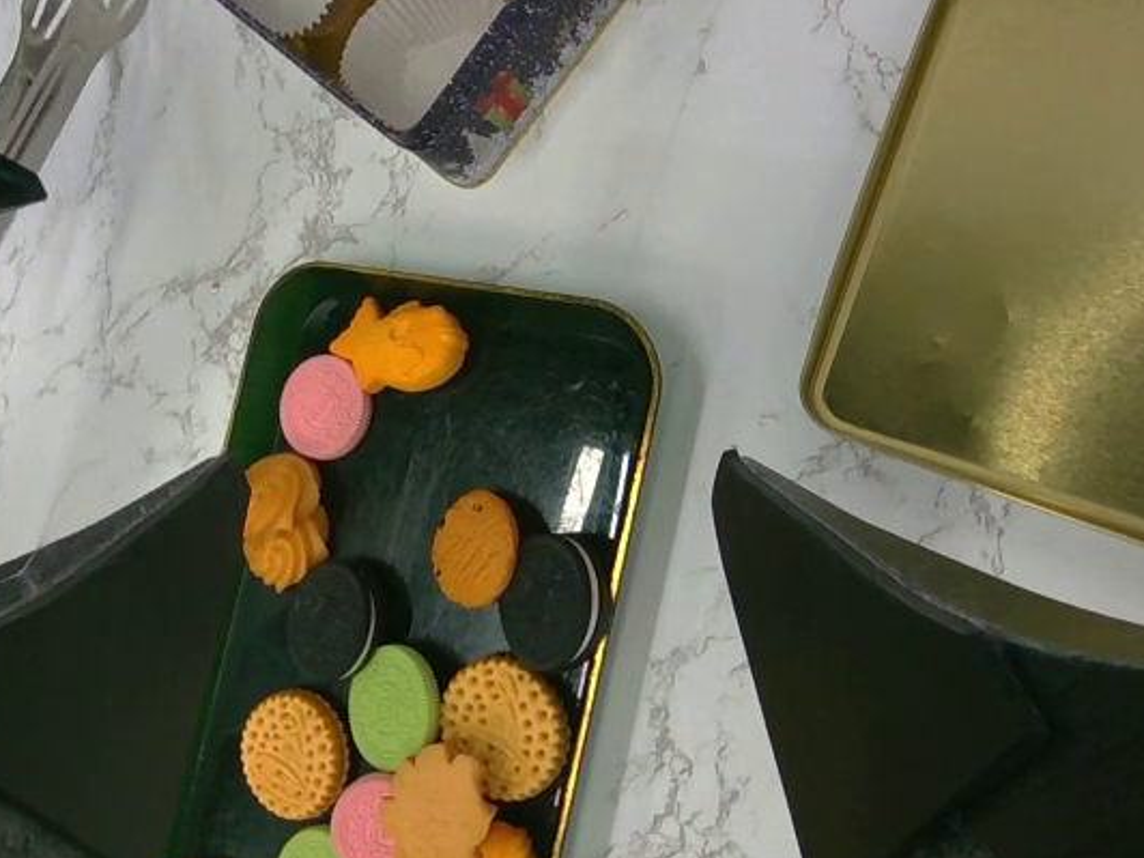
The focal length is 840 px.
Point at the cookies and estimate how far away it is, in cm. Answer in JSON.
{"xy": [383, 706], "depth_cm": 31.0}
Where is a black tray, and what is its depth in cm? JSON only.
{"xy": [555, 383], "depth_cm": 31.8}
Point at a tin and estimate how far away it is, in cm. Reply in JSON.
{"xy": [555, 18], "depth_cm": 31.1}
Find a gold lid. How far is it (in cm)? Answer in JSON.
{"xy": [1028, 254], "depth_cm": 25.4}
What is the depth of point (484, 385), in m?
0.331
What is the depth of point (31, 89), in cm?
41.9
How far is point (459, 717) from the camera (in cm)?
29.9
